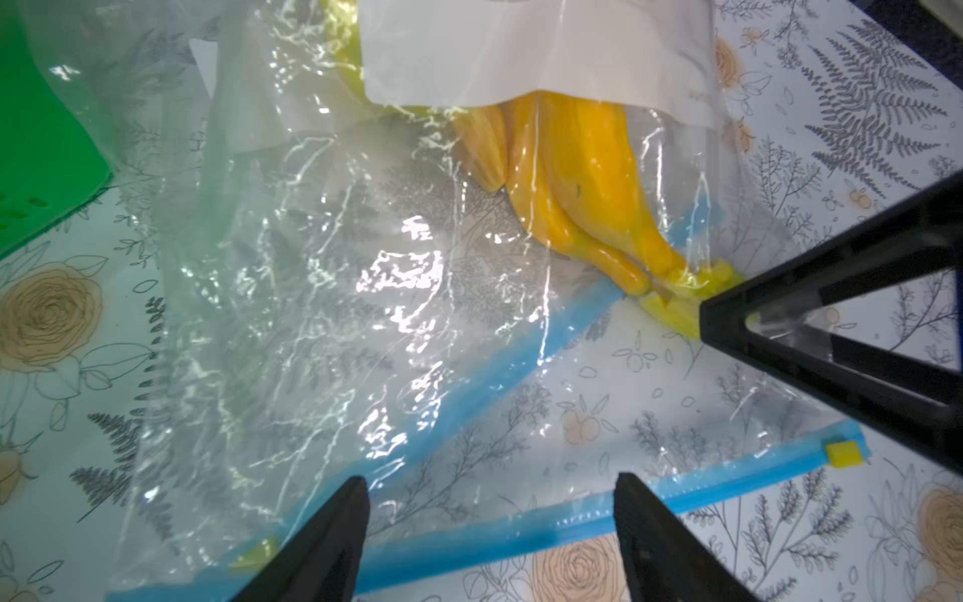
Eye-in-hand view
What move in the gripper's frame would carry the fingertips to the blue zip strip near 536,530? 2.0 centimeters right, 5.3 centimeters down, 2.1 centimeters forward
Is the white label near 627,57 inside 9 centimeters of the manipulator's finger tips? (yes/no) No
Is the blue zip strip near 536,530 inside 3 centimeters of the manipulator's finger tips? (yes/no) No
